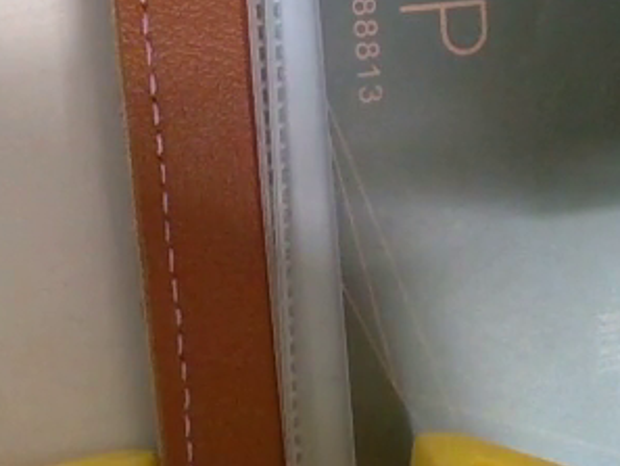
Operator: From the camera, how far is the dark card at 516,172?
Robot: 9.6 centimetres
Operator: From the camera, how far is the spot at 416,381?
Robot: 9.7 centimetres
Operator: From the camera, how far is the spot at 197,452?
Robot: 8.8 centimetres
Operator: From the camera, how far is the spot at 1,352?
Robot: 8.3 centimetres
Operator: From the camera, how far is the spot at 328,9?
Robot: 8.3 centimetres
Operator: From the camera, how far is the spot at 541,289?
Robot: 10.1 centimetres
